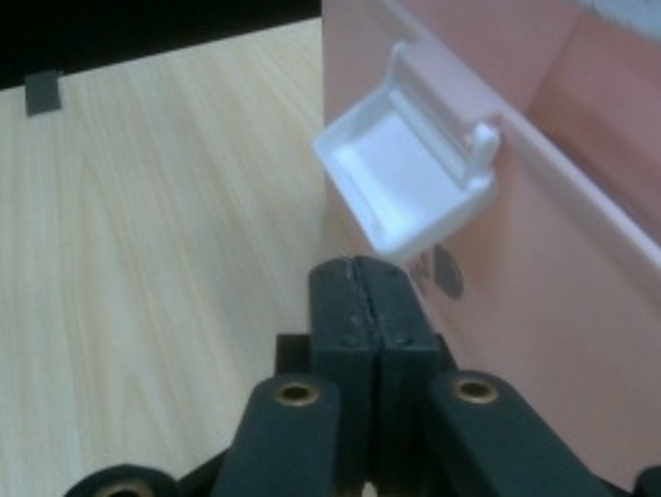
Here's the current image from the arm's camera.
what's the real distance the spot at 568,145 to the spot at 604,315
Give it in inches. About 9.0 in.
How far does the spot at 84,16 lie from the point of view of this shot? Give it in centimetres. About 94.5 cm.
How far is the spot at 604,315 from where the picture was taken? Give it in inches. About 4.2 in.
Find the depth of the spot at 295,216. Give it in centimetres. About 27.5 cm.
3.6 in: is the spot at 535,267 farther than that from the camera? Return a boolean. True
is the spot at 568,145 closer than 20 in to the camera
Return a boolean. True
